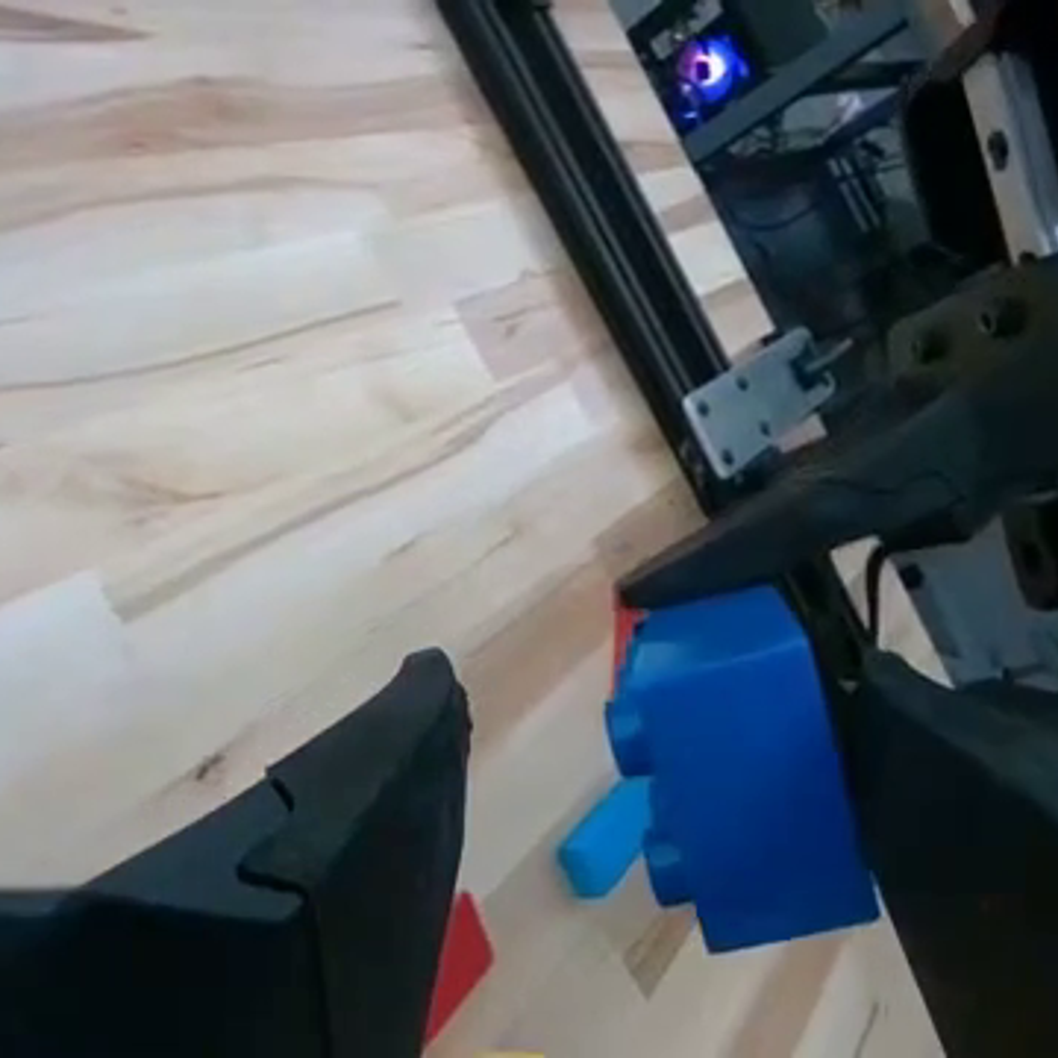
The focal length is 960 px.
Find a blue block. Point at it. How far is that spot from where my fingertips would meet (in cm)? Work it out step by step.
Where the fingertips would meet: at (652, 703), depth ≈ 11.0 cm
Blue block: at (715, 709), depth ≈ 10.2 cm
Ahead = object depth - fingertip depth = 10.2 - 11.0 = -0.8 cm
Right of the fingertips ≈ 0.6 cm
Down from the fingertips ≈ 0.0 cm
Distance = √(ahead² + right² + down²) = √((-0.8)² + 0.6² + 0.0²) = 1.0 cm
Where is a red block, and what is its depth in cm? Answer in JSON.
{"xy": [468, 956], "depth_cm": 33.8}
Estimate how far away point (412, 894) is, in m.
0.080
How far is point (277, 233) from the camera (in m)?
0.386
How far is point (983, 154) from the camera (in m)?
0.176
